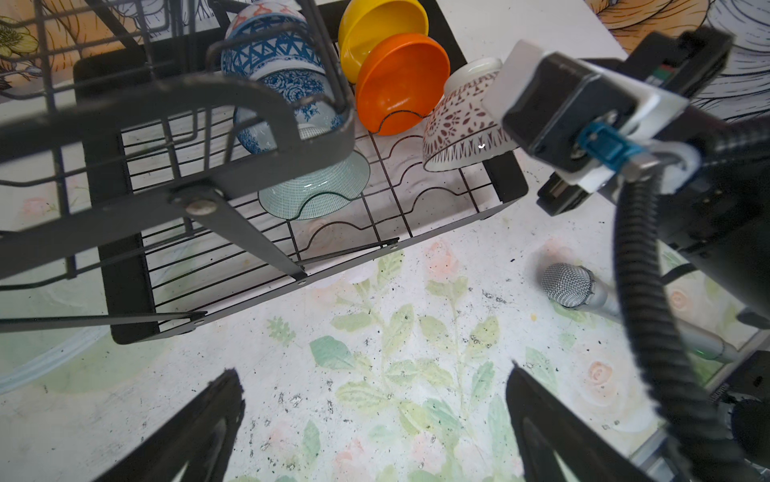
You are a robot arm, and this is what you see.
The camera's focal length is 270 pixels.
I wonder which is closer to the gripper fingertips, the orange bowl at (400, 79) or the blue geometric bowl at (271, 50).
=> The blue geometric bowl.
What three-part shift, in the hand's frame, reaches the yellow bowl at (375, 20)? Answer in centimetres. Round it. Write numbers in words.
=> Zero centimetres right, then fifteen centimetres up, then thirty-one centimetres forward.
